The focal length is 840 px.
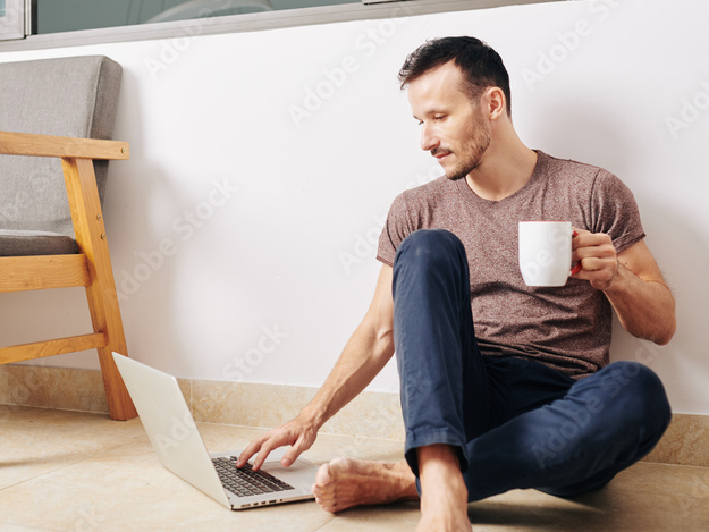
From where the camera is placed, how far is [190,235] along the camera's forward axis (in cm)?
201

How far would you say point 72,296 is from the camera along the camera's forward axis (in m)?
2.10

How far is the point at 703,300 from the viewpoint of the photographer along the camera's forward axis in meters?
1.67

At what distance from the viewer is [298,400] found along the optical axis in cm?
192

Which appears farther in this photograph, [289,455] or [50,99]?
[50,99]

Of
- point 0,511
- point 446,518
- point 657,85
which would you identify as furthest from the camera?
point 657,85

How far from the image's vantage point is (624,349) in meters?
1.71

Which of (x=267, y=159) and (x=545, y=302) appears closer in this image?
(x=545, y=302)

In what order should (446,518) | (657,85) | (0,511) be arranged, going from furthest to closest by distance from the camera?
(657,85), (0,511), (446,518)

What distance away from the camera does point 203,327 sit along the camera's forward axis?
201 centimetres

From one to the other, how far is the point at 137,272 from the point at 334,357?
547 millimetres

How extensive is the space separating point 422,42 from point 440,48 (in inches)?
12.3

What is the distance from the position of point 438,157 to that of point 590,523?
2.14 ft

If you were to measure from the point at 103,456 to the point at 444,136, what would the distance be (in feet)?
2.98

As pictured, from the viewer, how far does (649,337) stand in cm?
151

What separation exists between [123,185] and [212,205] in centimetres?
26

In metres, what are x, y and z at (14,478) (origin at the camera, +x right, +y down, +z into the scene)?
(-0.62, 0.38, 1.48)

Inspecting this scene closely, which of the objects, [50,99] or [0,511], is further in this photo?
[50,99]

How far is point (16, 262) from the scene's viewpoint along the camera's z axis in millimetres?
1672

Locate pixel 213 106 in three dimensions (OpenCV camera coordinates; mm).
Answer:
(-336, -382, 1980)

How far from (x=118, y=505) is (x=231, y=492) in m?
0.18

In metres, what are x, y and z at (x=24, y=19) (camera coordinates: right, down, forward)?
(-0.91, -0.68, 2.24)

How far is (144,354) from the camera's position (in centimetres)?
206
